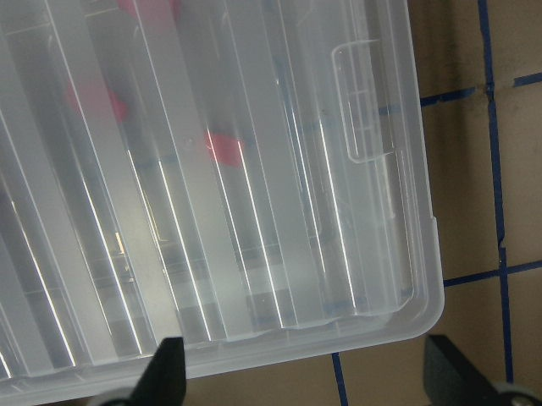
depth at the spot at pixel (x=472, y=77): 45.4 cm
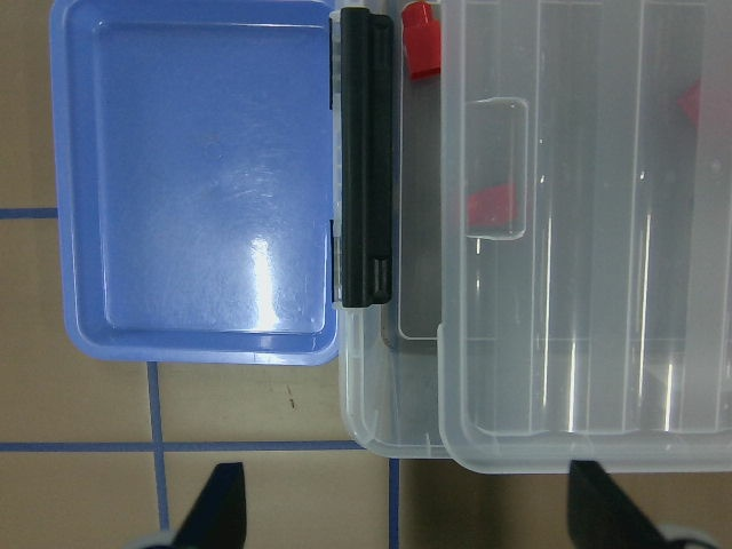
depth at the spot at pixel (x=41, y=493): 54.1 cm
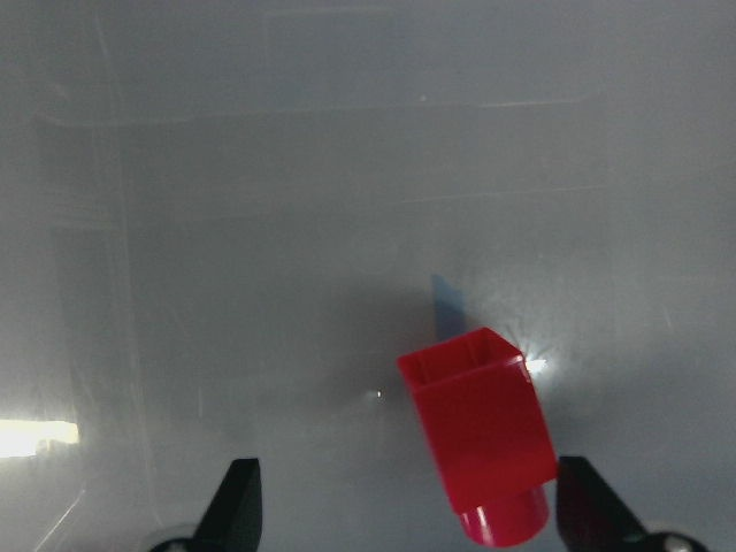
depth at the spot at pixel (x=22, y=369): 16.1 cm
